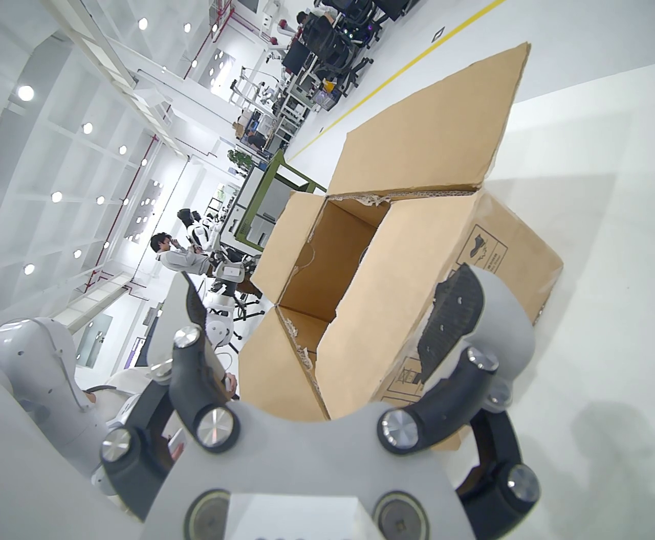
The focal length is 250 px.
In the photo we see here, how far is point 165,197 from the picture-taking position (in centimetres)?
653.2

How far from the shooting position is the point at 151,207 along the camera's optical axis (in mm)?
6496

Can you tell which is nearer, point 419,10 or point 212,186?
point 419,10

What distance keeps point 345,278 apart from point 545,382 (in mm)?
342

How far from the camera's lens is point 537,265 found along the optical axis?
0.211m

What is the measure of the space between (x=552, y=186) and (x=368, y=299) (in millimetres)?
260

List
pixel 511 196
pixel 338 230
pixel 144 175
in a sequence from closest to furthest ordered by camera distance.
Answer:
pixel 511 196 < pixel 338 230 < pixel 144 175

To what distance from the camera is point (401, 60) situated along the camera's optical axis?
8.164 ft

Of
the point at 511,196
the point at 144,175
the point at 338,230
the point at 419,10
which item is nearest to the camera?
the point at 511,196

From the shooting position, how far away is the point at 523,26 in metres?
1.137

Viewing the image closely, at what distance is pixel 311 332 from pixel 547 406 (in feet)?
0.988

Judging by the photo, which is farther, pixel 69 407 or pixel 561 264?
pixel 69 407

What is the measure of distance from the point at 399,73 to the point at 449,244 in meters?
3.062

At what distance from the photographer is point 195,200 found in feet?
21.519

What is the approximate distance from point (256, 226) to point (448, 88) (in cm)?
194.6

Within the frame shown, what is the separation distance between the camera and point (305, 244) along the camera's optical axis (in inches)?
18.41

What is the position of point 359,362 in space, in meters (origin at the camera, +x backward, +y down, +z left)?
(-0.223, 0.093, -0.041)

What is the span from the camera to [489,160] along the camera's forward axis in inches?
6.47

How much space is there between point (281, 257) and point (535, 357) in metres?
0.419

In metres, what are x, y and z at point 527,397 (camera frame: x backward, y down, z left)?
(-0.219, 0.132, -0.209)

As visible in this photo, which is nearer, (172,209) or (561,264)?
(561,264)

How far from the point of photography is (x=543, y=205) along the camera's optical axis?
26.6 cm

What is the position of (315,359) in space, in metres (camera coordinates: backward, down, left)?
(-0.318, 0.127, 0.000)
